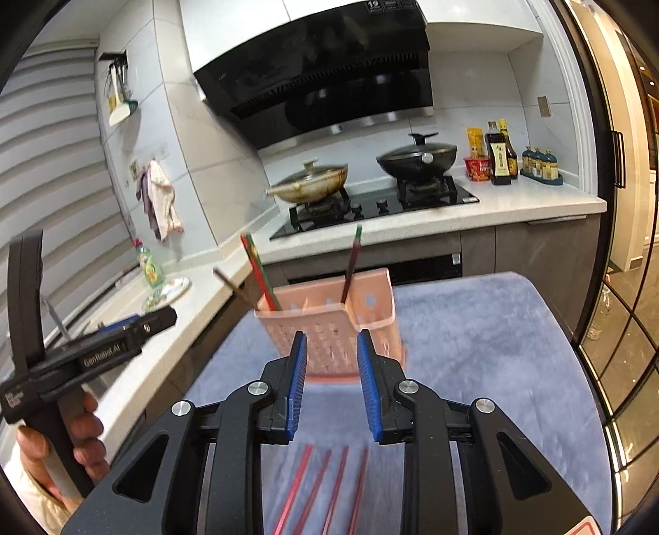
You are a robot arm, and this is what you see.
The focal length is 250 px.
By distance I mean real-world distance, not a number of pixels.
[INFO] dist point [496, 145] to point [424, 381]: 37 in
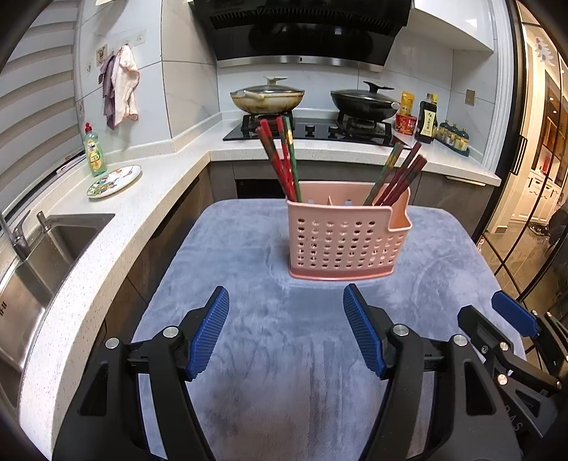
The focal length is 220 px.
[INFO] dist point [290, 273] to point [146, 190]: 17 in
